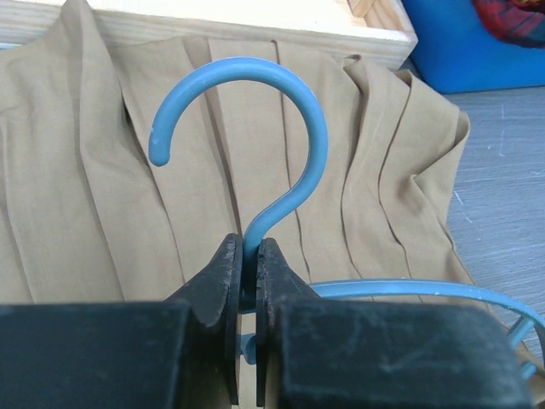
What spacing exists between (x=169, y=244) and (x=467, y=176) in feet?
1.13

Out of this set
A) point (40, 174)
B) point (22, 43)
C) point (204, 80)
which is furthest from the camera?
point (22, 43)

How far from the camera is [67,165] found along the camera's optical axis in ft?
0.84

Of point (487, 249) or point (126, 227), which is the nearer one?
point (126, 227)

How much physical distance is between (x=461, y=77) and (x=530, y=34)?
10.0 cm

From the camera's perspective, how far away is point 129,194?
26.1 centimetres

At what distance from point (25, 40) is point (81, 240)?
0.21 m

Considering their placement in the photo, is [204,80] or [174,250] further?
[174,250]

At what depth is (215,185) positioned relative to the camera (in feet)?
0.98

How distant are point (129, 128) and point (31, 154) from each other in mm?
81

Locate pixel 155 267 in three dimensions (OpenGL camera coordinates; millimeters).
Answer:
(-82, -44, -252)

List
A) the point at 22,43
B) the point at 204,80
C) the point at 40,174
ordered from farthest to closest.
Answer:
the point at 22,43 > the point at 40,174 > the point at 204,80

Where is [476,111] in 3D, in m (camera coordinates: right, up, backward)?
(0.264, 0.121, -0.488)

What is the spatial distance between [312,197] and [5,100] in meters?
0.27

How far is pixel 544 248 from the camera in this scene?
16.25 inches

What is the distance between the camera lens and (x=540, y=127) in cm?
51.3

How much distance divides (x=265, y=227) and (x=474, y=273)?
320mm

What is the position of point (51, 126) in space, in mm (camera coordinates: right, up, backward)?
(-167, 59, -269)

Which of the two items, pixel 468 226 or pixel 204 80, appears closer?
pixel 204 80

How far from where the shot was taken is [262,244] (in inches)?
4.98

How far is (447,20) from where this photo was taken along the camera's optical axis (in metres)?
0.42

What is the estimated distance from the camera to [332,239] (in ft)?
1.05

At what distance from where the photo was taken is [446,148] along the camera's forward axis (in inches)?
14.99
